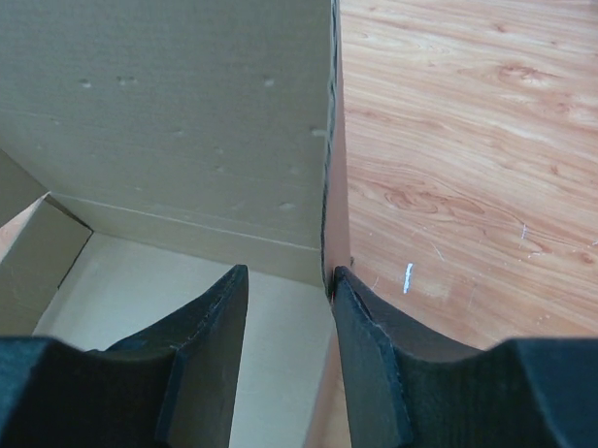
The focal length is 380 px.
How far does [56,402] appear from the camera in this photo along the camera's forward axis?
36 mm

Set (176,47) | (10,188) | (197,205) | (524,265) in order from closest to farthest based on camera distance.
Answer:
(176,47) → (197,205) → (10,188) → (524,265)

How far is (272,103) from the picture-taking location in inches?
5.31

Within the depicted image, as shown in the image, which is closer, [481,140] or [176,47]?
[176,47]

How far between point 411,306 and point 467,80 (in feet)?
0.834

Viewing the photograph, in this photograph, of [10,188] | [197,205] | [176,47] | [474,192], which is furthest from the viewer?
[474,192]

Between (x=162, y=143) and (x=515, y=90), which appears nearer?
(x=162, y=143)

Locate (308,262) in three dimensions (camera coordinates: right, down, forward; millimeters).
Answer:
(6, 27, 263)

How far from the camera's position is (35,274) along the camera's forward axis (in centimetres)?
30.6

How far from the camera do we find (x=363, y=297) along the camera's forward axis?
0.108 m

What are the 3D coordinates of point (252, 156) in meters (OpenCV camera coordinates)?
(-0.021, -0.030, 0.168)

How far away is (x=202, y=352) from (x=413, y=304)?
0.796ft

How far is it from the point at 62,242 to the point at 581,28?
562 mm

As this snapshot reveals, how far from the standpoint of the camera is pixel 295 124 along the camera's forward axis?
141 mm

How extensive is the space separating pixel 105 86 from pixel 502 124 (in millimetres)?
345

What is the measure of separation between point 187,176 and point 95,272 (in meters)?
0.189

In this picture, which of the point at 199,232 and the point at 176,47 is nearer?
the point at 176,47

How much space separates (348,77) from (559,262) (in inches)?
10.78

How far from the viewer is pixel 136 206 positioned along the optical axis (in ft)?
0.865

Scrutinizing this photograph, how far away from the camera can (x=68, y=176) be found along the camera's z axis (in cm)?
25.2

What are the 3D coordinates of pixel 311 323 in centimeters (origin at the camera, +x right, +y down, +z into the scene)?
(0.9, 7.6, 28.9)

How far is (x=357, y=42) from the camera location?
1.459 feet

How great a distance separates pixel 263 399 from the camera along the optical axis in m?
0.272
